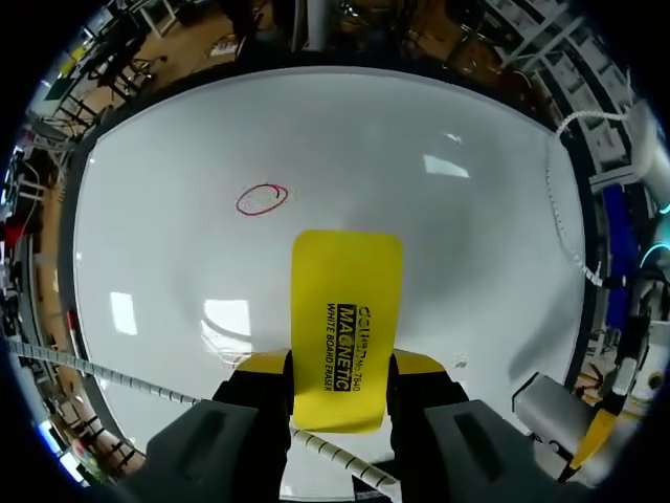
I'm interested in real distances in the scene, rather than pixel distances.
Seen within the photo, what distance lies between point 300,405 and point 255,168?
0.604 feet

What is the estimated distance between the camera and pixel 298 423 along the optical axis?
84 millimetres

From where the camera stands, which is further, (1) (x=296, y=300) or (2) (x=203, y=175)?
(2) (x=203, y=175)

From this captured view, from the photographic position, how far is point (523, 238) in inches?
7.70

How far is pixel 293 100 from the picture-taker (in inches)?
7.10

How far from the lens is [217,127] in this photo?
0.574ft

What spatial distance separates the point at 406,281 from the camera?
18.4 centimetres

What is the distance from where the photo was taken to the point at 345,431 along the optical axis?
0.086m

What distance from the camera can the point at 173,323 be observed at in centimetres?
16.8

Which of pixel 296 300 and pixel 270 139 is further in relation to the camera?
pixel 270 139

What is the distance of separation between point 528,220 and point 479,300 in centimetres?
12.7

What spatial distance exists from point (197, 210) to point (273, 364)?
167 mm

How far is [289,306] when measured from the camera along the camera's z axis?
0.574 ft

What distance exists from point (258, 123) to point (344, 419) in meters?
0.244

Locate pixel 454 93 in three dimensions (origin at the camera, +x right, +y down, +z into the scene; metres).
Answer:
(0.144, -0.205, 0.194)

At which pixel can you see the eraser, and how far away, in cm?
(345,284), 8.8 cm

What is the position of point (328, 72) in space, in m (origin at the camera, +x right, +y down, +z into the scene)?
(-0.014, -0.204, 0.183)
